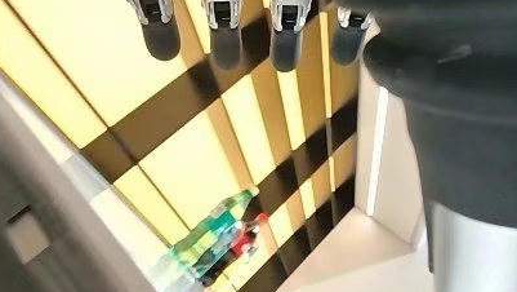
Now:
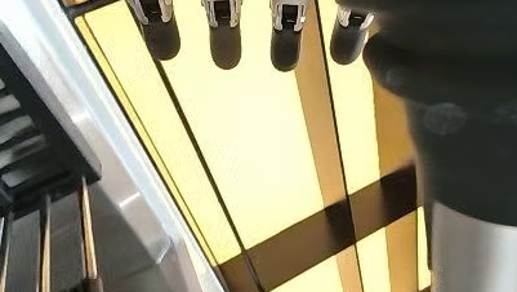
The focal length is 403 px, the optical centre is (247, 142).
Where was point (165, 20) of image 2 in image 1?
on the gripper
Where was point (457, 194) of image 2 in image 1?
on the gripper
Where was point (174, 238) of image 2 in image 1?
out of view
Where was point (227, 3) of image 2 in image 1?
on the gripper
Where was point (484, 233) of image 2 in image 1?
on the gripper
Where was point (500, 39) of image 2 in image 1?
on the gripper
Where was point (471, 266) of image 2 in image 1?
on the gripper
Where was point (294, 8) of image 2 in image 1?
on the gripper
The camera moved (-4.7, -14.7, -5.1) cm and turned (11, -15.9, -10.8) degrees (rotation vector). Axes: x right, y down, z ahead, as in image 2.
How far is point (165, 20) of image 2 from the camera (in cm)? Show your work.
Same point in image 1: it moves with the camera, so can't triangulate
Depth by eye ≈ 15.0 cm
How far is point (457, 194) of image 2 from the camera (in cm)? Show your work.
Same point in image 1: it moves with the camera, so can't triangulate
Depth by eye ≈ 7.5 cm
